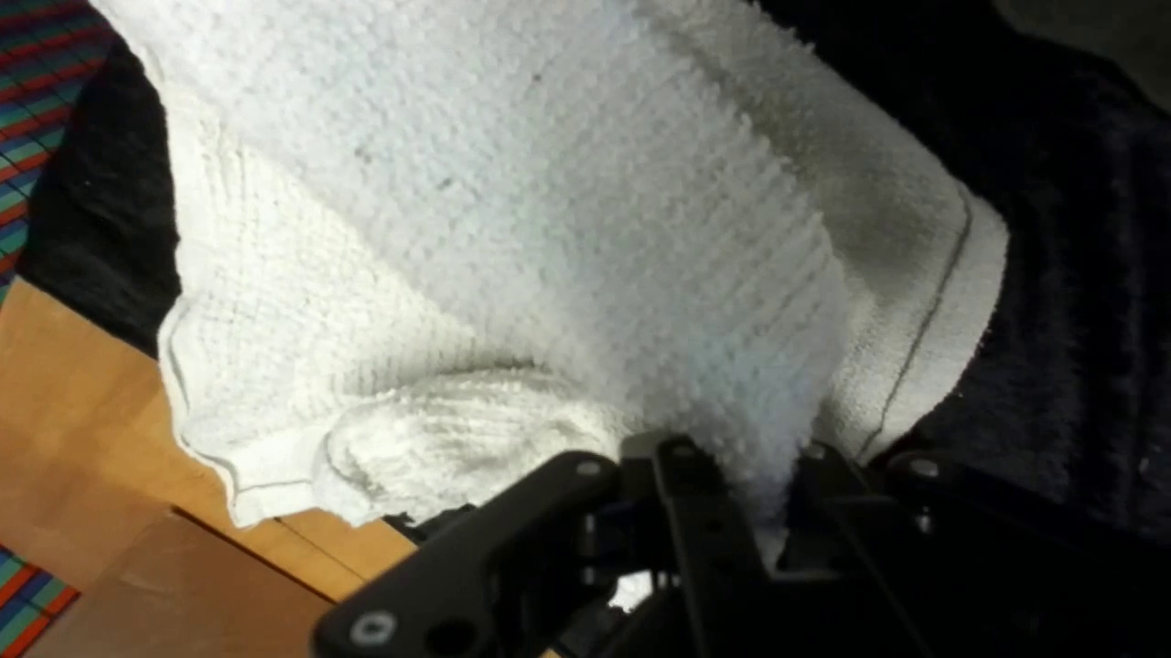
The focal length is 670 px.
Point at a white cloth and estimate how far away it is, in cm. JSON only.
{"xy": [510, 190], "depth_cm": 14.1}
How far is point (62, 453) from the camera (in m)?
0.338
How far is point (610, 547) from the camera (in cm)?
12.1
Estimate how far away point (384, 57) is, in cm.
13.6
